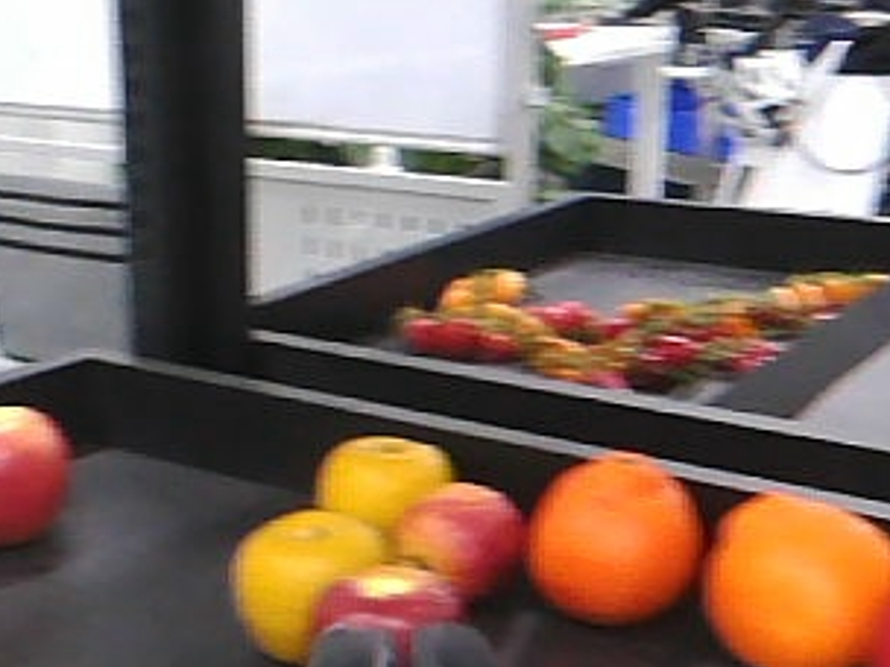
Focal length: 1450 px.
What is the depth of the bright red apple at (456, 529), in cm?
83.0
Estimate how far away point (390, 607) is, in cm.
68.9
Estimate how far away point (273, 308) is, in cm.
128.0
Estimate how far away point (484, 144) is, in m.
1.68
